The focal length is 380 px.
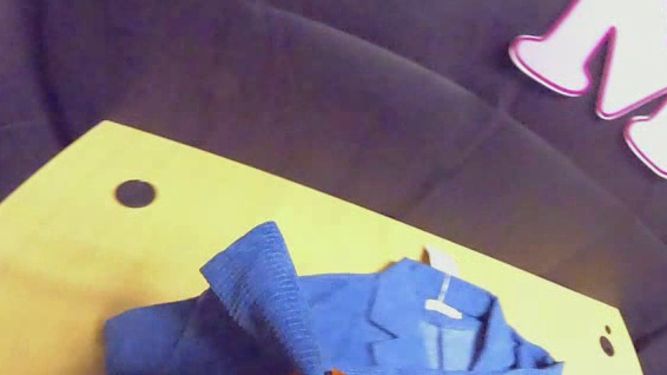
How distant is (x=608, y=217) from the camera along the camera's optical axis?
547mm

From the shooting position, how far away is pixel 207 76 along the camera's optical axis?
1.538ft

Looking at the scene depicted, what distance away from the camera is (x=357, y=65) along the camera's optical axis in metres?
0.451

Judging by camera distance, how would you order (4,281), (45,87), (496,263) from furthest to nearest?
(496,263)
(45,87)
(4,281)

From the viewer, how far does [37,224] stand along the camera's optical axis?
14.01 inches

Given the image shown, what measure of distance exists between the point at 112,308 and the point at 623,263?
0.887 metres

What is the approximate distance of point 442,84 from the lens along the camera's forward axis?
46.2cm

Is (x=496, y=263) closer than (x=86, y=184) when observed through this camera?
No

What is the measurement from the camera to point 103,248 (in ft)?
1.221

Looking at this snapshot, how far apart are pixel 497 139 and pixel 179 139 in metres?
0.472

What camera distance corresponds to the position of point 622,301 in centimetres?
68.2

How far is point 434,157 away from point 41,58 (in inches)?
25.31

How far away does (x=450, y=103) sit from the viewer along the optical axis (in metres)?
0.479

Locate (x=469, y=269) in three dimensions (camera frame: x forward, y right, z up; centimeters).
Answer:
(57.7, 22.5, -14.6)

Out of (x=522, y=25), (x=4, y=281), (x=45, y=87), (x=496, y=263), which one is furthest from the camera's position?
(x=496, y=263)

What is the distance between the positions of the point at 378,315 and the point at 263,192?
26.1 centimetres

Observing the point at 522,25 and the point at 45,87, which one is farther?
the point at 45,87

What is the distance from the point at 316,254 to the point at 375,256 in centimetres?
9.2

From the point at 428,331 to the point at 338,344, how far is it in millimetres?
121

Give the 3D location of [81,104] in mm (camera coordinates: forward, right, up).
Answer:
(505, -401, 172)

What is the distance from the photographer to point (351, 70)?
1.495 feet

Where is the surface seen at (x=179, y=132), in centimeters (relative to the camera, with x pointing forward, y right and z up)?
(53.9, -23.1, 10.1)

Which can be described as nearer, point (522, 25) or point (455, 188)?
point (522, 25)
